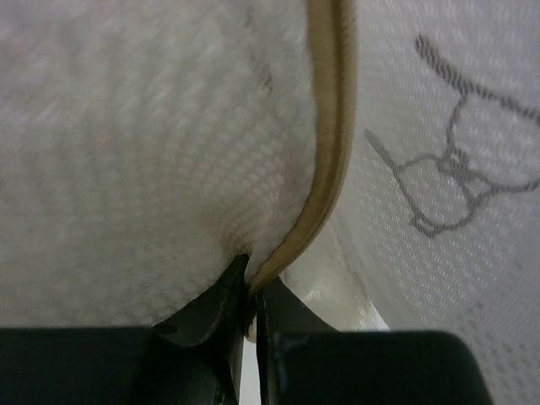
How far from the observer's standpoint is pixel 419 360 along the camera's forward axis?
0.03 meters

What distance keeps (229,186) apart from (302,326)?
74 mm

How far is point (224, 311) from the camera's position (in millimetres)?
84

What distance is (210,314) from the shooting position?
8.2 cm

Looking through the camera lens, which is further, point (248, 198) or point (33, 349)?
point (248, 198)

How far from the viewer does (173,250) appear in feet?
0.45

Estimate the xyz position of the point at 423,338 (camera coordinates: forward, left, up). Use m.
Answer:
(0.034, -0.015, -0.014)

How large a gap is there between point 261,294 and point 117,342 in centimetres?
6.7

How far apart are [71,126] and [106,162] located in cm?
1.5

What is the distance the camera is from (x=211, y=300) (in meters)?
0.09

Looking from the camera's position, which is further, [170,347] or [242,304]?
[242,304]

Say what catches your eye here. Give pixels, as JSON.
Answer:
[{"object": "small dark bra drawing", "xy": [456, 170]}]

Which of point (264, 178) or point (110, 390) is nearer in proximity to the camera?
point (110, 390)

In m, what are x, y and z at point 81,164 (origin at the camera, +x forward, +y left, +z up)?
(0.108, 0.064, 0.014)

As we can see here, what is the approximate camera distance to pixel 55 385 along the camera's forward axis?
3.0cm

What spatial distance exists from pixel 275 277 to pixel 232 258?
3.7 cm

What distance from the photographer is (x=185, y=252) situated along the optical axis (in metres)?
0.14

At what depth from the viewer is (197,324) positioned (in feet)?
0.24
